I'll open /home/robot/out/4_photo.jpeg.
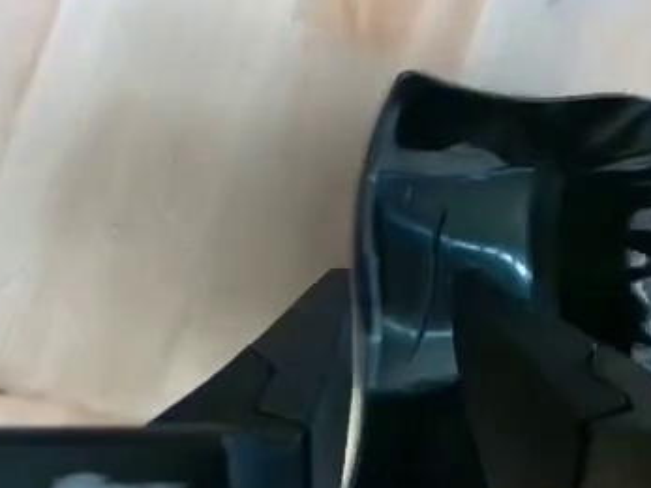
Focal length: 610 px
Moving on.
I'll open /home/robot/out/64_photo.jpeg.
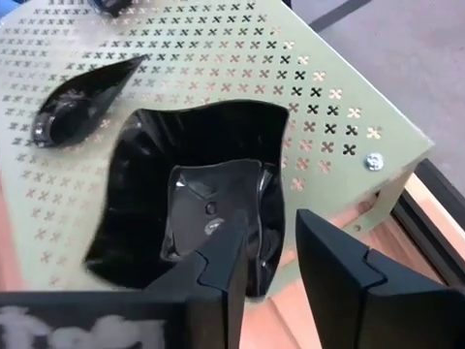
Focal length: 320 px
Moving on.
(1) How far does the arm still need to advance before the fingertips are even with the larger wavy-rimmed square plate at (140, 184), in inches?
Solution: 2.1 in
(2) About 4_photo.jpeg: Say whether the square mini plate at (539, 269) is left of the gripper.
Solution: no
